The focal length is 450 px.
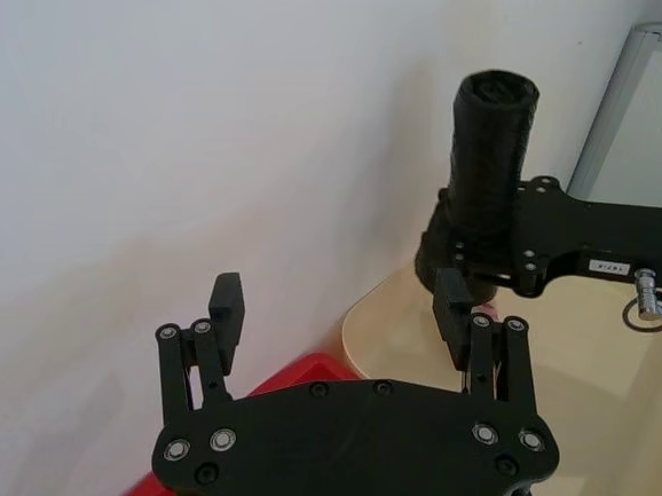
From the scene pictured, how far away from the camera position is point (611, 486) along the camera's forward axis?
1.150ft

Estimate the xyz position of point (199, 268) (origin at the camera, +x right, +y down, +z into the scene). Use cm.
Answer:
(-6.9, 1.1, 23.6)

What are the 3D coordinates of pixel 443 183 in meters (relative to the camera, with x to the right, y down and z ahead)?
(0.107, -0.061, 0.428)

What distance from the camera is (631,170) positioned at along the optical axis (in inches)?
31.21

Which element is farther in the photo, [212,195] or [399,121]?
[399,121]

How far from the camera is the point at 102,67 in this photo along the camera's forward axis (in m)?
0.167

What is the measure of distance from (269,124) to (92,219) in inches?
3.98

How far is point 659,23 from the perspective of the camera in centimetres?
73.2

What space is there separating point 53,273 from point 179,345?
7.4 centimetres

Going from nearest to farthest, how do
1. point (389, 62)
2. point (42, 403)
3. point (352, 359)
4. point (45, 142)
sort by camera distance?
point (45, 142)
point (42, 403)
point (389, 62)
point (352, 359)

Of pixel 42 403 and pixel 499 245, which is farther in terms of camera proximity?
pixel 499 245

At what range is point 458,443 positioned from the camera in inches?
4.24

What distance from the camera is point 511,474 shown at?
0.102 m

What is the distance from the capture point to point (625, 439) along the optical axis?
380mm

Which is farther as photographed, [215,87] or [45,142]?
[215,87]

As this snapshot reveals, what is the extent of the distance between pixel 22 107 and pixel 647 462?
0.475 metres

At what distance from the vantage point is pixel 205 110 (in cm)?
20.7

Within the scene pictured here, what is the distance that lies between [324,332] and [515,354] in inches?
9.17

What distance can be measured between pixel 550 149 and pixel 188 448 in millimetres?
680

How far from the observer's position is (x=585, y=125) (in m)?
0.764

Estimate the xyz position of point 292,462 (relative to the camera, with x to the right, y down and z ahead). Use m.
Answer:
(-0.009, 0.049, 0.104)

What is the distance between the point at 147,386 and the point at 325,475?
17.2 centimetres

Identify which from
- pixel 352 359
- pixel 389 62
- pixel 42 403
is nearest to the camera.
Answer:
pixel 42 403
